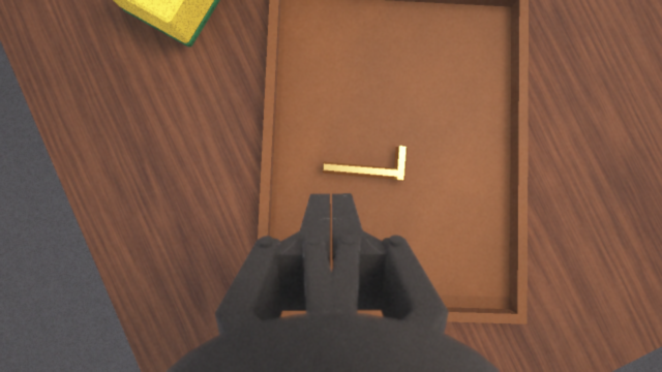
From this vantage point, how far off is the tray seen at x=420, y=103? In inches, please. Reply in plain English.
Depth: 10.2 in.
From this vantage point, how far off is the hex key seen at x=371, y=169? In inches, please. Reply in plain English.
Depth: 9.7 in.
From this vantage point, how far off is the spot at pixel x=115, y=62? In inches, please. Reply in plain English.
Depth: 10.1 in.
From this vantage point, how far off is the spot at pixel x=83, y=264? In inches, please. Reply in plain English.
Depth: 43.6 in.
